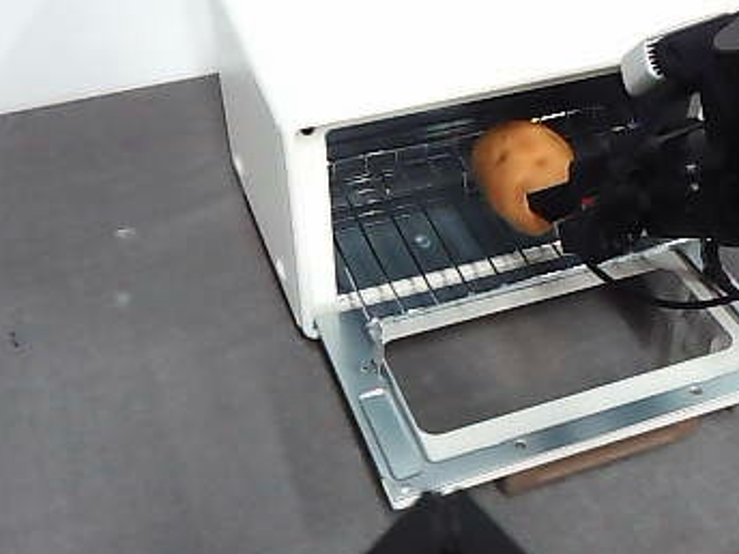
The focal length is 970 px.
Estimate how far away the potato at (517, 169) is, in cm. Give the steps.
Real size ≈ 7.0 cm
Edges: (501, 217), (535, 120)
Size in pixels = √((535 − 501)² + (217 − 120)²) = 103 px
Depth = focal length × real size ÷ size in pixels = 970 × 7.0 ÷ 103 = 65.9 cm
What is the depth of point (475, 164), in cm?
67.3
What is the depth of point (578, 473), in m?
0.618
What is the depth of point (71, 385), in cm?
65.5
